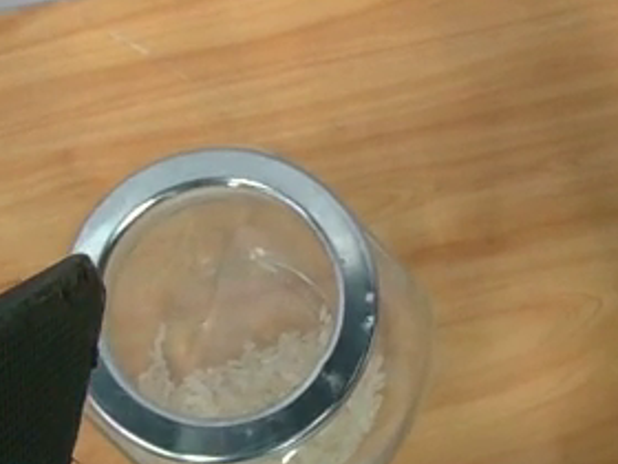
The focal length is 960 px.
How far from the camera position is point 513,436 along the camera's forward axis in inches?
11.79

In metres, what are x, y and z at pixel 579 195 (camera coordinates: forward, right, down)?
(0.317, 0.092, -0.012)

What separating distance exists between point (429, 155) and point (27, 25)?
145mm

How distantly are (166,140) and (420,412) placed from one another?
12.2 cm

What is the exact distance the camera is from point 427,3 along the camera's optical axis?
334mm

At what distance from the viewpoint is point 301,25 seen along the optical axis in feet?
1.091

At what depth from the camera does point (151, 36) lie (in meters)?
0.332

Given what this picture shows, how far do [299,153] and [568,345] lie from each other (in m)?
0.109

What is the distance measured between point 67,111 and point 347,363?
0.549 feet

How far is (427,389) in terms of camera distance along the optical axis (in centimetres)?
30.2

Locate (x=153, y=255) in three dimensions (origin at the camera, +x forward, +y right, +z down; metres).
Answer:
(0.213, -0.034, 0.005)

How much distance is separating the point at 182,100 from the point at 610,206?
0.149 metres

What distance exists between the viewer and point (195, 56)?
0.330 meters

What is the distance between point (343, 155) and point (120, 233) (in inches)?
5.01

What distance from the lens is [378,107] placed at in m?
0.325

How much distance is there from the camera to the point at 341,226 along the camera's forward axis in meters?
0.207

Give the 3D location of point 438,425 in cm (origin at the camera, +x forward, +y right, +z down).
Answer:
(30.0, 4.1, 6.1)

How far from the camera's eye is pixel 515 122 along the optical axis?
1.062 feet
